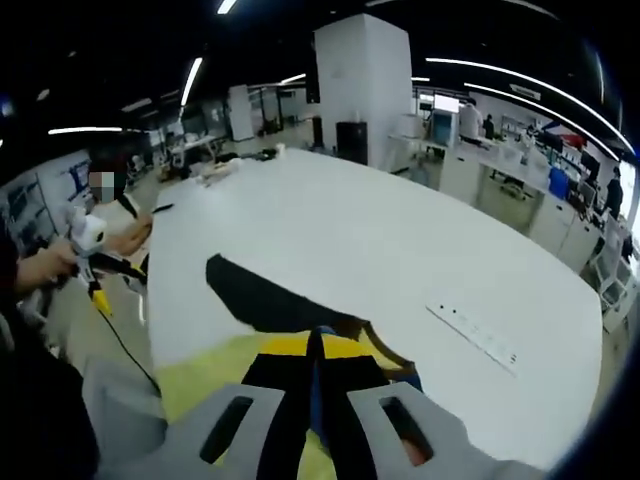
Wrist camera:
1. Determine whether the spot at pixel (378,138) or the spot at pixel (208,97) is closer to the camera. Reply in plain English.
That would be the spot at pixel (378,138).
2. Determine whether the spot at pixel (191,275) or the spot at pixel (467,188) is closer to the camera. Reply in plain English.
That would be the spot at pixel (191,275).
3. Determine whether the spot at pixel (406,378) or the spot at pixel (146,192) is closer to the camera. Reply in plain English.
That would be the spot at pixel (406,378).
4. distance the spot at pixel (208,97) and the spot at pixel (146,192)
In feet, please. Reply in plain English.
My estimate is 10.3 ft.
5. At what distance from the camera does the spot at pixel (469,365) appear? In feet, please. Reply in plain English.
0.9 ft from the camera.
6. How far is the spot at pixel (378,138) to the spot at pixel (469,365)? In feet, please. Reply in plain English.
They're about 9.1 ft apart.
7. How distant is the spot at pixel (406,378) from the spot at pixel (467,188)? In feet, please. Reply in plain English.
Around 7.1 ft.
